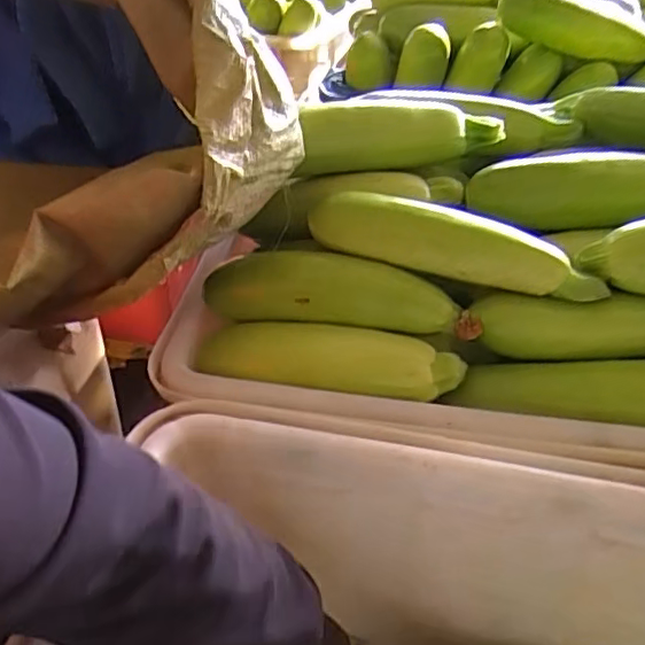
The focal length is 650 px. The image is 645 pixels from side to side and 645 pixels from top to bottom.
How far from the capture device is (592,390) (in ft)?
1.62

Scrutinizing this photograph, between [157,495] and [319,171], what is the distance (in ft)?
1.20

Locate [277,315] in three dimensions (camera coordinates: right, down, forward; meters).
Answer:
(-0.038, -0.006, 0.541)

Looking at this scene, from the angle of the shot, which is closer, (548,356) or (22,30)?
(548,356)

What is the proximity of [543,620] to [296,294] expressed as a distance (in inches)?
12.79

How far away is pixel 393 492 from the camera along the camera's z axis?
452mm

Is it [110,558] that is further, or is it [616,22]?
[616,22]

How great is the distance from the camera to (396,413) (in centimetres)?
48.2

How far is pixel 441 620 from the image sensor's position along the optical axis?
21.53 inches

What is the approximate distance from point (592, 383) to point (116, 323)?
0.71m

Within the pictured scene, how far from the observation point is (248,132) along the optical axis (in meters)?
0.46

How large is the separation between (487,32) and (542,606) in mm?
701

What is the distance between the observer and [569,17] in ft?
3.03

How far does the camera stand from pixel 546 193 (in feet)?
1.85

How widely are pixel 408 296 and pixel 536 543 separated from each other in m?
0.20

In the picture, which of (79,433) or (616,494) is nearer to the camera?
(79,433)

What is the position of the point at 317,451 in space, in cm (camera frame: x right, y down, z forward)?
(-0.4, 8.9, 45.0)

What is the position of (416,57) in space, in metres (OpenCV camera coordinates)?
(0.126, -0.358, 0.884)

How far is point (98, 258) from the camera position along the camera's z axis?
471mm

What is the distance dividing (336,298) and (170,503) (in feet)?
0.81

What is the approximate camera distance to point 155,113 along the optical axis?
602 mm

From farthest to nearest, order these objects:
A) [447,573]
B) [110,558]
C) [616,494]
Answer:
[447,573] → [616,494] → [110,558]

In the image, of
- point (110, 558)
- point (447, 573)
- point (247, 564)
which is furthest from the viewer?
point (447, 573)
